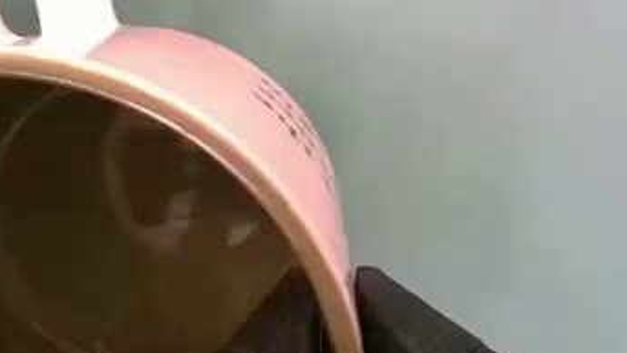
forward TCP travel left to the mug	3.1 centimetres.
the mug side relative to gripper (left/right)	Left.
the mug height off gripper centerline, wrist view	Up 0.3 centimetres.
